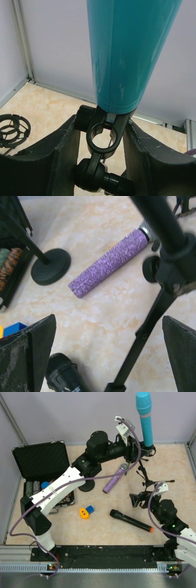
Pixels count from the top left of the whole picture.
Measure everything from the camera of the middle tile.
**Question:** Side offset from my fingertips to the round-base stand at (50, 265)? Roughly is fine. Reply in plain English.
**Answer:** Centering the tool tip on the round-base stand at (50, 265) calls for a sideways translation of 15 cm to the left.

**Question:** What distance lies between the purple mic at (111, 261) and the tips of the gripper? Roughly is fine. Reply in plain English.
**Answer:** The distance from the fingertips to the purple mic at (111, 261) is 22 cm.

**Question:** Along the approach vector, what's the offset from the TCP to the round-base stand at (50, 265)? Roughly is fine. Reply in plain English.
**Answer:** Along where the gripper points, the separation between its tips and the round-base stand at (50, 265) is 25 cm.

